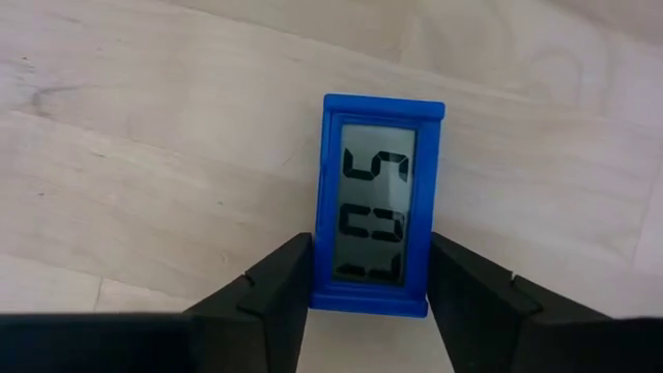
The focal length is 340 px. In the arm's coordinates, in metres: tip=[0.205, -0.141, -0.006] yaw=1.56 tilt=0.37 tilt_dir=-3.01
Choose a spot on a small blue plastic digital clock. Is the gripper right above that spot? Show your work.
Small blue plastic digital clock: pixel (377, 217)
Spot straight below the gripper: (365, 245)
Gap right in the picture ≈ 0.003 m
Gap up in the picture ≈ 0.010 m
Picture right, in the arm's axes = (cos(yaw), sin(yaw)) = (cos(1.56), sin(1.56)) = (0.011, 1.000)
Picture up, in the arm's axes = (-sin(yaw), cos(yaw)) = (-1.000, 0.011)
Move = gap right × picture right + gap up × picture up = 0.003 × (0.011, 1.000) + 0.010 × (-1.000, 0.011) = (-0.010, 0.003) m
Target = tip + move = (0.205, -0.141) + (-0.010, 0.003) = (0.195, -0.138) m
Distance to move = √((-0.010)² + 0.003²) = 0.010 m
Lined up (within 0.02 m)? 0.010 < 0.02, so yes
